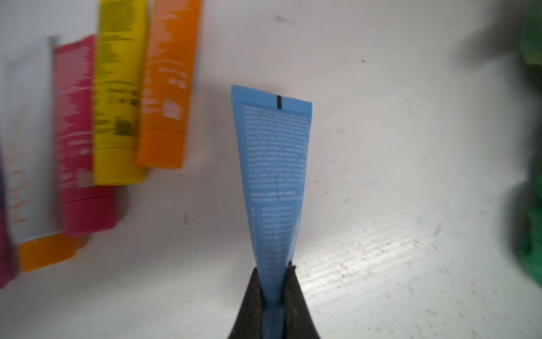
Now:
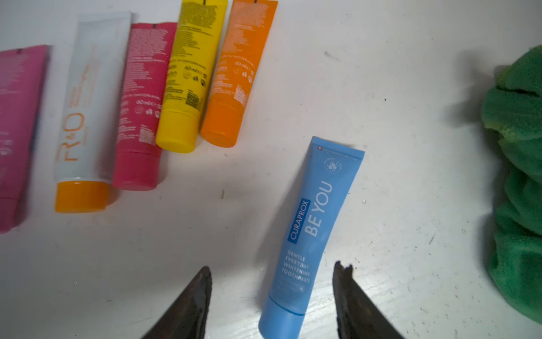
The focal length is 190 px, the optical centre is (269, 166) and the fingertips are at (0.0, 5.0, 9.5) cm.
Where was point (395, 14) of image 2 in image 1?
out of view
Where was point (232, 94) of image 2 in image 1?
[159, 111]
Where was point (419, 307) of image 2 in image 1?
[424, 309]
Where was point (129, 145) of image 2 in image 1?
[71, 193]
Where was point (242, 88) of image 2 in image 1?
[173, 99]
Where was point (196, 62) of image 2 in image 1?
[119, 79]
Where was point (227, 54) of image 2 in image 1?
[150, 60]
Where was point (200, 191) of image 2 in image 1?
[162, 219]
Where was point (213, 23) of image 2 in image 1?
[133, 21]
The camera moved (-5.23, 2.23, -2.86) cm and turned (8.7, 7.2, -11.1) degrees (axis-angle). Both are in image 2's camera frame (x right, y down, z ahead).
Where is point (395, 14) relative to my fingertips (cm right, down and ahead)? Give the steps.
In image 1: out of view, so can't triangulate
Depth by eye ≈ 20.2 cm
Right of the camera ≈ 13.4 cm
Down from the camera ≈ -15.2 cm
From the fingertips = (right, down, depth) - fingertips = (13.4, -15.2, 20.2) - (0.0, 5.0, 9.5) = (13.4, -20.2, 10.7) cm
Is that point where the fingertips would close? no
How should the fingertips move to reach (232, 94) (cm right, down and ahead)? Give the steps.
In image 1: (159, 111)
Lens distortion: small
Corrected for the turn = (159, 111) rotated by (-8.7, -7.2, 11.1) degrees = (141, 115)
Parallax in x = 141 - 232 = -91 px
Pixels from centre = 141 - 269 = -128 px
Depth = (focal length × move right - pixels from centre × move ahead) / parallax = (190 × (-5.23) - (-128) × (-2.86)) / (-91) = (-993.7 - 366.08) / (-91) = -1359.78 / (-91) = 14.9 cm
Right of the camera ≈ -3.0 cm
Down from the camera ≈ -5.3 cm
From the fingertips = (right, down, depth) - fingertips = (-3.0, -5.3, 14.9) - (0.0, 5.0, 9.5) = (-3.0, -10.3, 5.4) cm
Is that point where the fingertips would close? no
